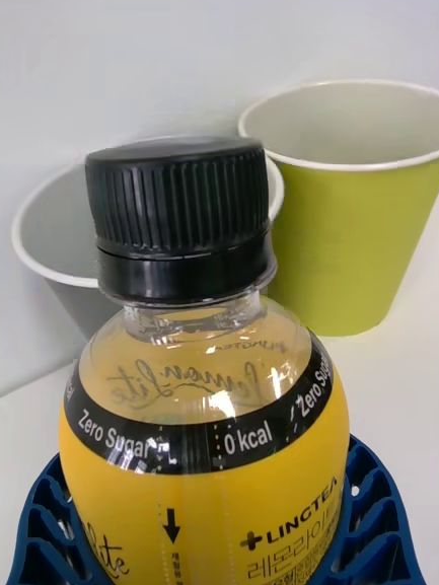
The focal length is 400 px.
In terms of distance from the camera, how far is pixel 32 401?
0.45 metres

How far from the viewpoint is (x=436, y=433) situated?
1.230 ft

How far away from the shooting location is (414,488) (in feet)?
1.12

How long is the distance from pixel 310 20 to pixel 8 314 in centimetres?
43.2

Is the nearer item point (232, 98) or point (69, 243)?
point (69, 243)

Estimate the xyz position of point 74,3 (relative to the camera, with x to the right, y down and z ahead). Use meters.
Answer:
(-0.110, -0.220, 0.302)

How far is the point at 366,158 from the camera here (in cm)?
45.8

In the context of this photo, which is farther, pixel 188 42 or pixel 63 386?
pixel 63 386

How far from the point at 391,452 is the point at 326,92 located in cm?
37.6

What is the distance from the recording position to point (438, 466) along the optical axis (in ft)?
1.16

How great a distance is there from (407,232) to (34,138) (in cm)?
33.7

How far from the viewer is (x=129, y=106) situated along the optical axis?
362 millimetres

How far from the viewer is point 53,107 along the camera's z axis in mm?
332

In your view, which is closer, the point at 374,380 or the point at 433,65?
the point at 374,380

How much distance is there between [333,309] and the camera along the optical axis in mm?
435

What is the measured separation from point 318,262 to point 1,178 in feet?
0.97

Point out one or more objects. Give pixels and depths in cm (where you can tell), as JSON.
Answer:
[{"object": "bottle", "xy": [204, 456]}, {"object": "light green bin", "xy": [361, 233], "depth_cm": 35.0}, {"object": "gray bin", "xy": [52, 260]}]

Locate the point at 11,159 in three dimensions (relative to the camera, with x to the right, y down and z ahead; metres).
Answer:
(-0.177, -0.113, 0.337)
